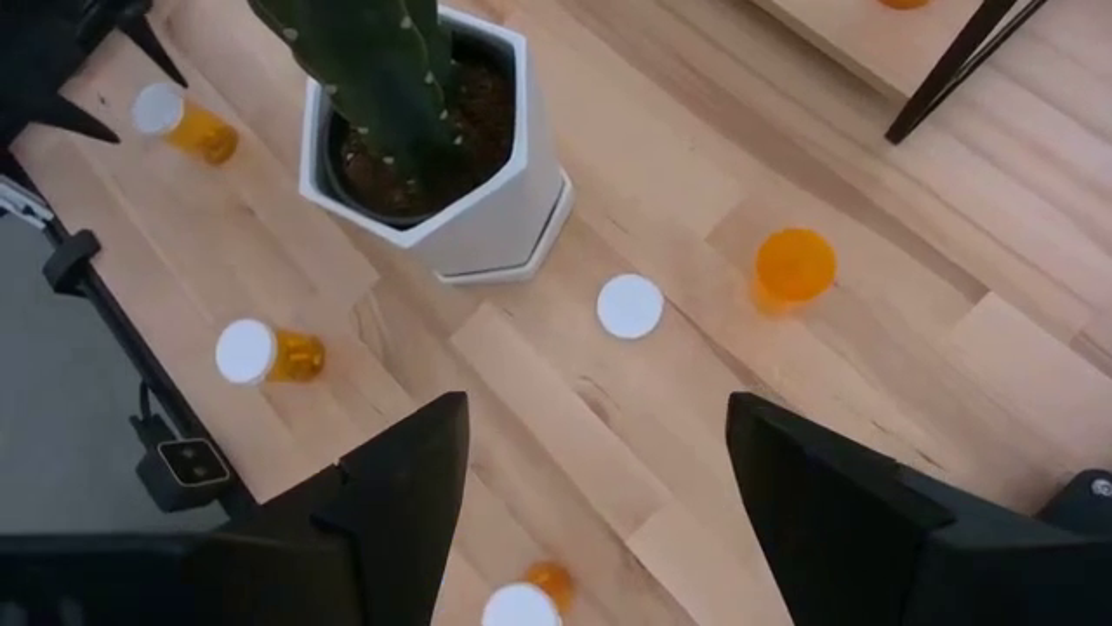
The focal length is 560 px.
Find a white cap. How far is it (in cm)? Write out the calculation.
Pixel: (249, 341)
Endpoints: (246, 320), (246, 385)
Size in pixels = 385 - 320 = 65 px
Physical size ≈ 4.5 cm
Distance from the camera = focal length × physical size / size in pixels = 560 × 4.5 / 65 = 38.8 cm
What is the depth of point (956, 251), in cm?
35.4
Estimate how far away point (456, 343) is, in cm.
42.2
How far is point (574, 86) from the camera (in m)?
0.432
